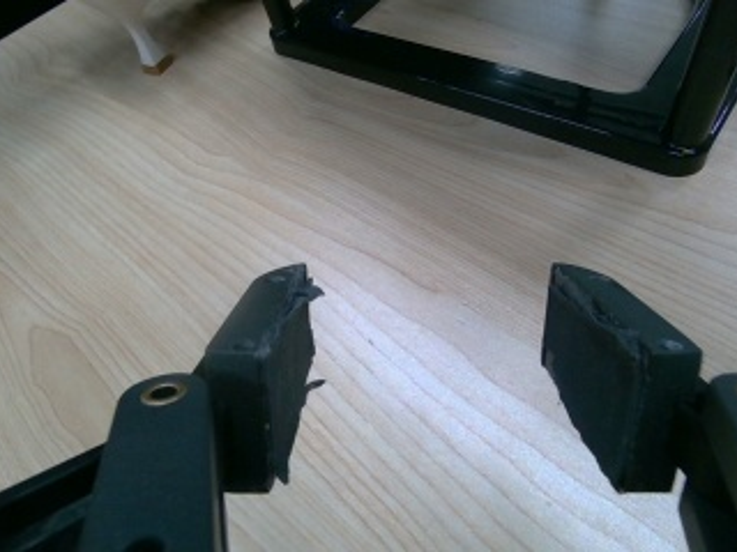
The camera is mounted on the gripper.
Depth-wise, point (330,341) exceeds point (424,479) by 4 cm.
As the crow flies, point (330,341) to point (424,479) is 7 cm.
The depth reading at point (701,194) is 20 cm.
